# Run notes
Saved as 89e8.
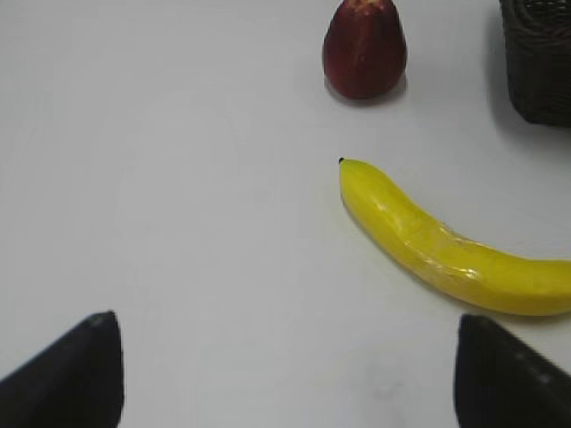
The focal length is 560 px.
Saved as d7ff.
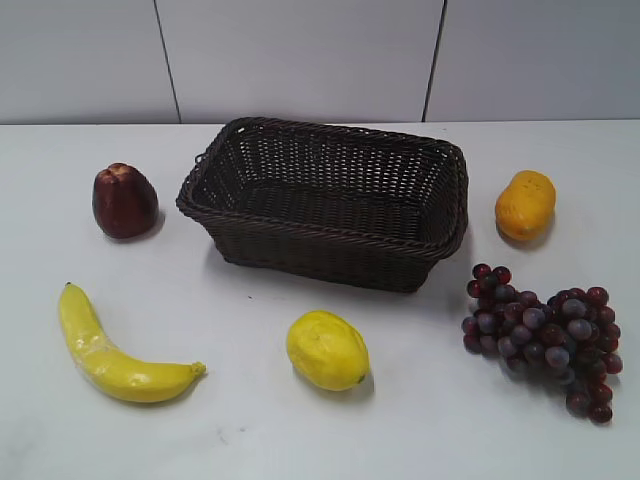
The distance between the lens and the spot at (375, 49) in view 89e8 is 18.2 inches.
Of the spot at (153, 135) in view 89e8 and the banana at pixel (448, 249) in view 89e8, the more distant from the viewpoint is the spot at (153, 135) in view 89e8.
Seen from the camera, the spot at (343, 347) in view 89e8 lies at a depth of 14.2 inches.
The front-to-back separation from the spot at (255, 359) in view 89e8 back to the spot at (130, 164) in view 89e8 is 3.9 inches.
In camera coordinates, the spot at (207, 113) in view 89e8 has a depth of 19.4 inches.
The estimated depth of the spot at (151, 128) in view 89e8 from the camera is 18.8 inches.
